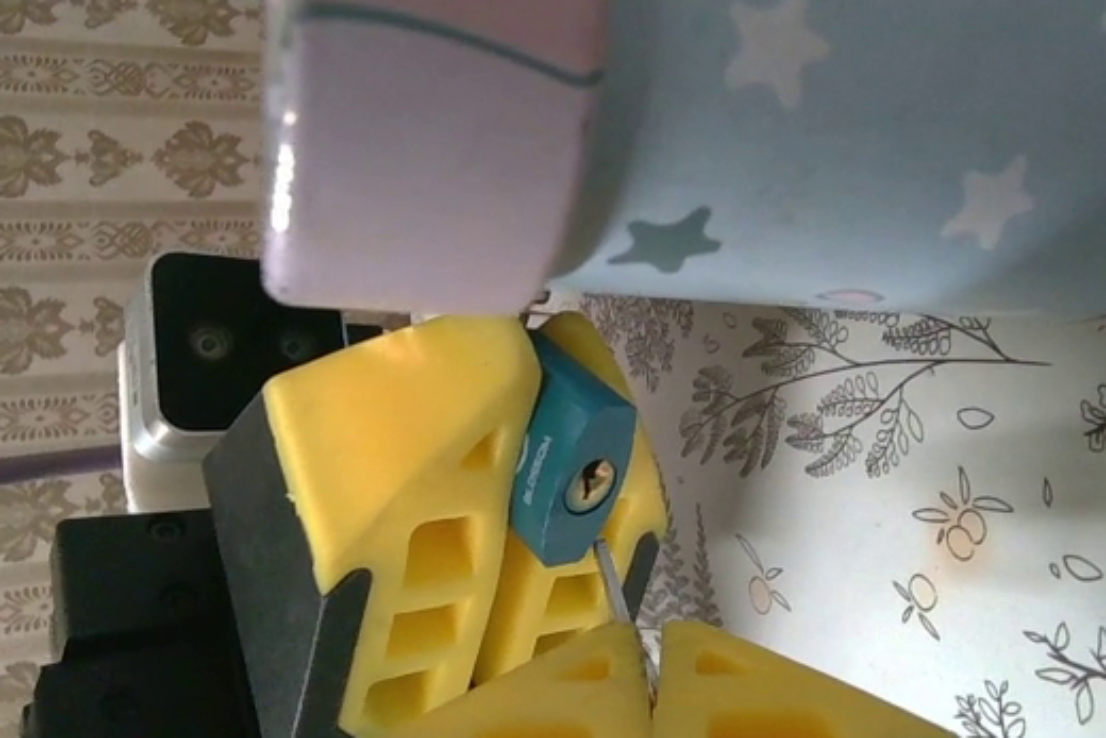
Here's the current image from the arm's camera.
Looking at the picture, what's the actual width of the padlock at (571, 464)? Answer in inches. The padlock at (571, 464): about 0.5 in.
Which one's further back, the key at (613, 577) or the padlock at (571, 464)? The key is the more distant one.
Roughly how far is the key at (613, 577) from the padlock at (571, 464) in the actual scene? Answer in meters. I get 0.032 m.
